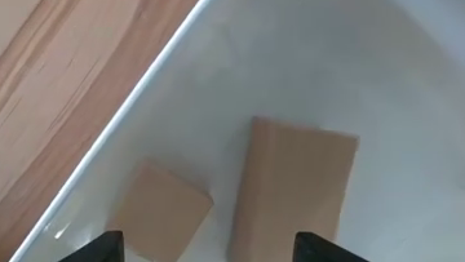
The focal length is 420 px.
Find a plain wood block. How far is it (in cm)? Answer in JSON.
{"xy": [299, 158], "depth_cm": 14.1}
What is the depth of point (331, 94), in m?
0.166
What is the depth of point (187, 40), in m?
0.157
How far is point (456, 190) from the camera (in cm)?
18.0
